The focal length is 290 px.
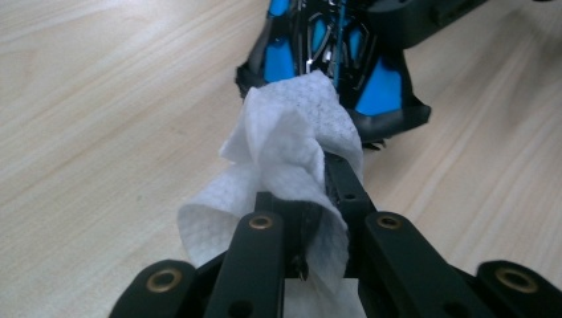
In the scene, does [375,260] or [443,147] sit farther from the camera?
[443,147]

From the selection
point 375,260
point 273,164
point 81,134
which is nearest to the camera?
point 375,260

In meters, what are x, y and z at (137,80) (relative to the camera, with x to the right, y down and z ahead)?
(-0.067, -0.037, 0.133)

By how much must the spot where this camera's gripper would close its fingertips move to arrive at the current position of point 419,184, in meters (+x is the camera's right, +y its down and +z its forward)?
(0.051, 0.004, 0.011)

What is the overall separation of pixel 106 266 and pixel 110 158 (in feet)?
0.138

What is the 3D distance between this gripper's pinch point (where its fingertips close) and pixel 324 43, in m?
0.054

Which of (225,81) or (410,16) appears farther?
(225,81)

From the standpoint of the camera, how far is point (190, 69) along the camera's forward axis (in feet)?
0.455

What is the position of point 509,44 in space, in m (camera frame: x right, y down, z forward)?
(0.139, -0.070, 0.174)

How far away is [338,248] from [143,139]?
9.1 centimetres

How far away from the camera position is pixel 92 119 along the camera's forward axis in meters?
0.121

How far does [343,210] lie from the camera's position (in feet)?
0.230

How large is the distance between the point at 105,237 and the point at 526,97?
0.698ft

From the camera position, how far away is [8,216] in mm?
101

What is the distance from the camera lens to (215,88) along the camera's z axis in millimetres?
135

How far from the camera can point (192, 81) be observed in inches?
5.35

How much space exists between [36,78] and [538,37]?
27.8 cm

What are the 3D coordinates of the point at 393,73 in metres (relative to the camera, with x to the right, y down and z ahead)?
(0.044, -0.034, 0.112)

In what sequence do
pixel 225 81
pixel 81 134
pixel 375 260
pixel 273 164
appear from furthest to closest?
pixel 225 81 > pixel 81 134 > pixel 273 164 > pixel 375 260

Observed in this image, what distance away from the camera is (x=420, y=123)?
96mm

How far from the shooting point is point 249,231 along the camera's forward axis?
6.5 centimetres

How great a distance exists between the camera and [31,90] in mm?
124

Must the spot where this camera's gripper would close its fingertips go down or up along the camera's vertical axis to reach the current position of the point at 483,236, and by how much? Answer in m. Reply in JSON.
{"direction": "down", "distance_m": 0.024}

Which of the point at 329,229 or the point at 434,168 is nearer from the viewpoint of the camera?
the point at 329,229

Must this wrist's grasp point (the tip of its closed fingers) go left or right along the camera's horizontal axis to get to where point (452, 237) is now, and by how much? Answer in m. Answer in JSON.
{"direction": "right", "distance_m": 0.060}

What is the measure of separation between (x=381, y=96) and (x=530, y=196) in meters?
0.088

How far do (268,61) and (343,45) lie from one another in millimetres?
31
